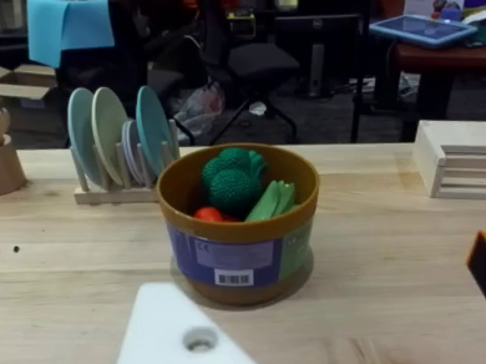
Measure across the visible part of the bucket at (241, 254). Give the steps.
Physical size: about 12.0 cm
Opposite edges: (166, 225), (312, 225)
Apparent size = 312 - 166 = 146 px
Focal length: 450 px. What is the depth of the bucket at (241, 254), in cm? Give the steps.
Depth = focal length * physical size / apparent size = 450 * 12.0 / 146 = 37.0 cm
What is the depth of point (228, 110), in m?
3.040
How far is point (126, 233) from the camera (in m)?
0.495
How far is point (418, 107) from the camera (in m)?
1.581
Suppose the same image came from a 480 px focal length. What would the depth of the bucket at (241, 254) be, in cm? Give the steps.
Depth = focal length * physical size / apparent size = 480 * 12.0 / 146 = 39.5 cm
